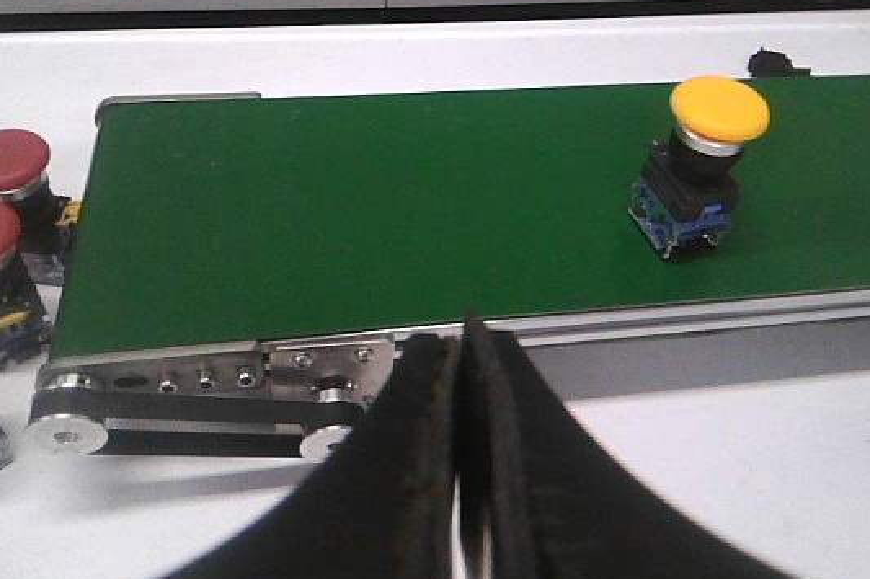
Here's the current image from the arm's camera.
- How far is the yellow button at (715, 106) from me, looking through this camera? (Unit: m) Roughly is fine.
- 0.32 m
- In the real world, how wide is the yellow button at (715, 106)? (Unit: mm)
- 38 mm
